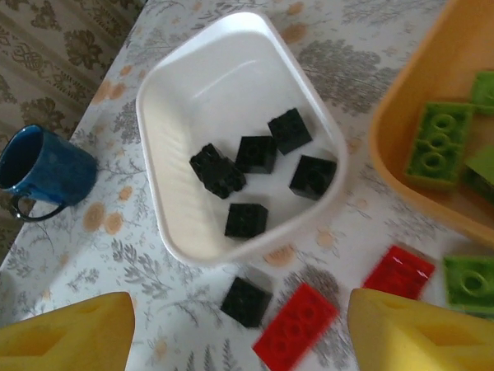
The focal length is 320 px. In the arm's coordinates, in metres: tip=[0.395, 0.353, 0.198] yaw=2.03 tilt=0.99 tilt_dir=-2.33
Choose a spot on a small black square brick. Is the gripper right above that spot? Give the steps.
Small black square brick: at (288, 129)
Going straight down, the gripper lands at: (351, 328)
Error right in the picture ≈ -0.024 m
Error up in the picture ≈ 0.169 m
Picture right, in the arm's axes = (cos(yaw), sin(yaw)) = (cos(2.03), sin(2.03)) = (-0.443, 0.896)
Picture up, in the arm's axes = (-sin(yaw), cos(yaw)) = (-0.896, -0.443)
Move = error right × picture right + error up × picture up = -0.024 × (-0.443, 0.896) + 0.169 × (-0.896, -0.443) = (-0.141, -0.096) m
New position = tip + move = (0.395, 0.353) + (-0.141, -0.096) = (0.254, 0.257) m
Length of the move = √((-0.141)² + (-0.096)²) = 0.171 m
Lined up (within 0.02 m)? 0.171 ≥ 0.02, so no
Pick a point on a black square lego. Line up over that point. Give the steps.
Black square lego: at (246, 302)
Going straight down, the gripper lands at: (351, 328)
Error right in the picture ≈ -0.076 m
Error up in the picture ≈ 0.022 m
Picture right, in the arm's axes = (cos(yaw), sin(yaw)) = (cos(2.03), sin(2.03)) = (-0.443, 0.896)
Picture up, in the arm's axes = (-sin(yaw), cos(yaw)) = (-0.896, -0.443)
Move = error right × picture right + error up × picture up = -0.076 × (-0.443, 0.896) + 0.022 × (-0.896, -0.443) = (0.014, -0.078) m
New position = tip + move = (0.395, 0.353) + (0.014, -0.078) = (0.409, 0.275) m
Length of the move = √(0.014² + (-0.078)²) = 0.079 m
Lined up already (within 0.02 m)? 0.079 ≥ 0.02, so no
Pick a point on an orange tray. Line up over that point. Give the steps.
Orange tray: at (459, 48)
Going straight down, the gripper lands at: (351, 328)
Error right in the picture ≈ 0.122 m
Error up in the picture ≈ 0.199 m
Picture right, in the arm's axes = (cos(yaw), sin(yaw)) = (cos(2.03), sin(2.03)) = (-0.443, 0.896)
Picture up, in the arm's axes = (-sin(yaw), cos(yaw)) = (-0.896, -0.443)
Move = error right × picture right + error up × picture up = 0.122 × (-0.443, 0.896) + 0.199 × (-0.896, -0.443) = (-0.232, 0.021) m
New position = tip + move = (0.395, 0.353) + (-0.232, 0.021) = (0.163, 0.374) m
Length of the move = √((-0.232)² + 0.021²) = 0.233 m
Lined up already (within 0.02 m)? 0.233 ≥ 0.02, so no
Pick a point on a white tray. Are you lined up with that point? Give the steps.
White tray: at (215, 91)
Going straight down, the gripper lands at: (351, 328)
Error right in the picture ≈ -0.113 m
Error up in the picture ≈ 0.265 m
Picture right, in the arm's axes = (cos(yaw), sin(yaw)) = (cos(2.03), sin(2.03)) = (-0.443, 0.896)
Picture up, in the arm's axes = (-sin(yaw), cos(yaw)) = (-0.896, -0.443)
Move = error right × picture right + error up × picture up = -0.113 × (-0.443, 0.896) + 0.265 × (-0.896, -0.443) = (-0.187, -0.219) m
New position = tip + move = (0.395, 0.353) + (-0.187, -0.219) = (0.208, 0.134) m
Length of the move = √((-0.187)² + (-0.219)²) = 0.288 m
Lined up (within 0.02 m)? 0.288 ≥ 0.02, so no
